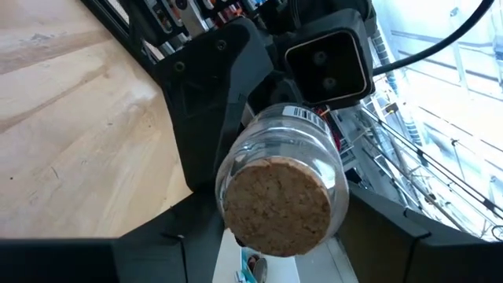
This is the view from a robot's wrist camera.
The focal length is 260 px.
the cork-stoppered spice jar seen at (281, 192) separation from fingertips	1.5 inches.
